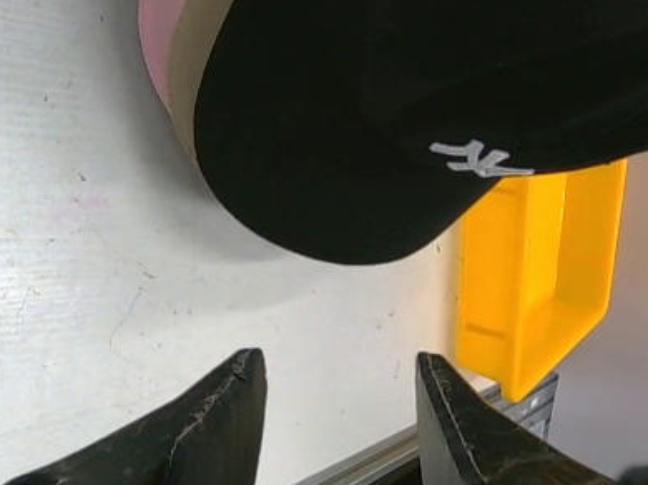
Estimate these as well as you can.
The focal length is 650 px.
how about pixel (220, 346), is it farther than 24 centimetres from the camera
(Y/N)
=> Y
